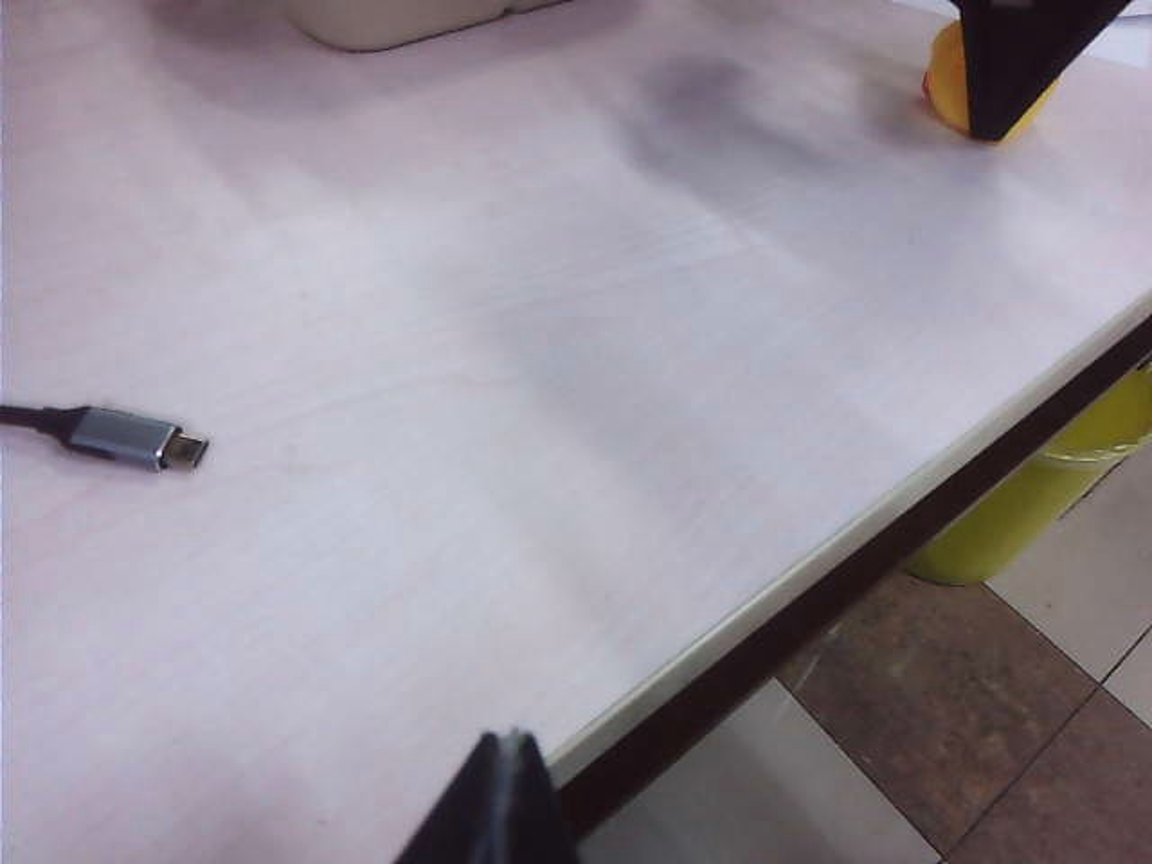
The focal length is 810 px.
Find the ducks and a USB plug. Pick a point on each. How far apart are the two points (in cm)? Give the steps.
Ducks: pixel (942, 81), depth ≈ 28.6 cm
USB plug: pixel (135, 440), depth ≈ 18.4 cm
Difference across the image ≈ 25.6 cm
Depth difference = 28.6 − 18.4 = 10.2 cm
Distance = √(difference across the image² + depth difference²) = √(25.6² + 10.2²) = 27.6 cm
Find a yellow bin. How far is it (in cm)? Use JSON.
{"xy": [1034, 497], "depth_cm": 85.8}
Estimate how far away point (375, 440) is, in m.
0.196
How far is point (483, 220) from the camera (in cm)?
24.8
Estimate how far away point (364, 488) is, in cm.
18.7
